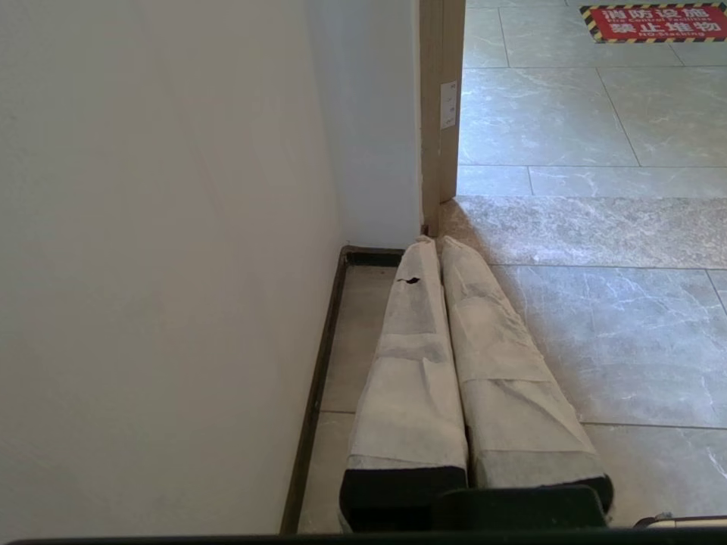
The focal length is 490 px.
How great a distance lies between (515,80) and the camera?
1.66 metres

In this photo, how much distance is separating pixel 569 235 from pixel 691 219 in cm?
29.5

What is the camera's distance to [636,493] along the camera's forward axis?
2.329 ft

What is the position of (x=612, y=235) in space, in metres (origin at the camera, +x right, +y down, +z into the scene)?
(0.570, -0.084, 1.092)

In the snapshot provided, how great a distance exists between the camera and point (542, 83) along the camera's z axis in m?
1.64

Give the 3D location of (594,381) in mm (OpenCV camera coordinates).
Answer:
(410, 193, 846)

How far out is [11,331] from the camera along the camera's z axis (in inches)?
9.98

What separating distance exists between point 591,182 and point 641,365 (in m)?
0.56

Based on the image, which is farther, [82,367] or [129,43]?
[129,43]

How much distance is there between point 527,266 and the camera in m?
1.05

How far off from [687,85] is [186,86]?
1.73 m

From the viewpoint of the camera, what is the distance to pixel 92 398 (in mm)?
312

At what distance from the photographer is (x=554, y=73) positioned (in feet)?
5.50

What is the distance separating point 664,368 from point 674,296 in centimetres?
18.7

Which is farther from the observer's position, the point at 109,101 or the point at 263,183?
the point at 263,183

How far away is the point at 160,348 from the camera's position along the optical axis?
15.23 inches

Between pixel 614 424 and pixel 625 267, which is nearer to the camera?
pixel 614 424

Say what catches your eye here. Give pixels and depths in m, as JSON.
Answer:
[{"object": "black skirting", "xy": [311, 393], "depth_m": 0.835}, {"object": "pale wall", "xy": [123, 228], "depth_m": 0.339}]
